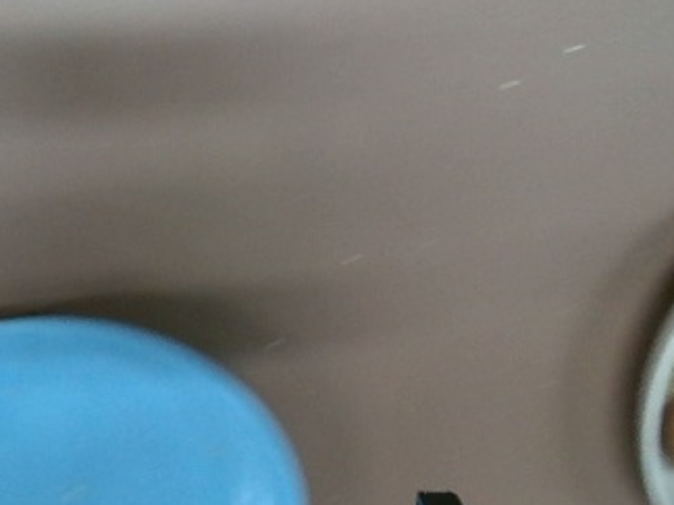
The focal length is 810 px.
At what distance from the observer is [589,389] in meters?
0.380

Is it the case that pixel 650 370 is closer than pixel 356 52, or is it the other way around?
pixel 356 52

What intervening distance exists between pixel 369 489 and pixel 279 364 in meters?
0.076

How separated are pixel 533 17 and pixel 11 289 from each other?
0.733 feet

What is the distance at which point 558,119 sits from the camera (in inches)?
13.11

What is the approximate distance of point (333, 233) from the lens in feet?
1.049

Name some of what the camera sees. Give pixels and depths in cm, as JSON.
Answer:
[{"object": "beige plate", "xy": [666, 470], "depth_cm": 39.1}, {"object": "blue plate", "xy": [38, 499], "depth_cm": 30.8}]

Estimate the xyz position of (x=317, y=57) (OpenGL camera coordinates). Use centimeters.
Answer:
(-0.8, 7.2, -29.6)

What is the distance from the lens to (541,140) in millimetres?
334

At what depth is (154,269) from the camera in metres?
0.302

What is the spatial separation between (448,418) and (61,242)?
18.3 cm

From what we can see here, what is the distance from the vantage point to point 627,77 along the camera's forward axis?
33.6 cm

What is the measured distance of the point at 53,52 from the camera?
0.876 feet

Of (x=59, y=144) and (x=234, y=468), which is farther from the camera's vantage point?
(x=234, y=468)

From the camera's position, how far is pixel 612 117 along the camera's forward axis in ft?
1.115

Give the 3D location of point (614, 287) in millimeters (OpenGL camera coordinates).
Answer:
(118, -15, -367)

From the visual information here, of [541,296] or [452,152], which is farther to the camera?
[541,296]

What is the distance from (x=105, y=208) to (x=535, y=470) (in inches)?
9.05
